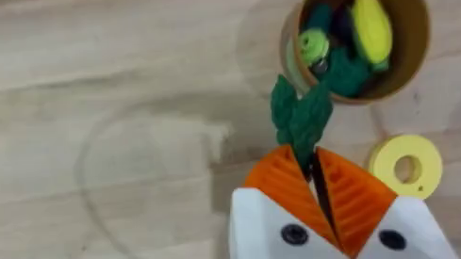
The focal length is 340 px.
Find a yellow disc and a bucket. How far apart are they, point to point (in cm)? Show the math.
Yellow disc: at (405, 146), depth: about 43.2 cm
Bucket: at (414, 11), depth: about 36.0 cm
Offset across the image: about 14.2 cm
Depth offset = 43.2 - 36.0 = 7.2 cm
Straight-line distance = sqrt(offset across the image^2 + depth offset^2) = sqrt(14.2^2 + 7.2^2) = 15.9 cm
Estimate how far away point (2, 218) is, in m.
0.436
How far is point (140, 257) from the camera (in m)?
0.441
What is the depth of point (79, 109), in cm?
44.5
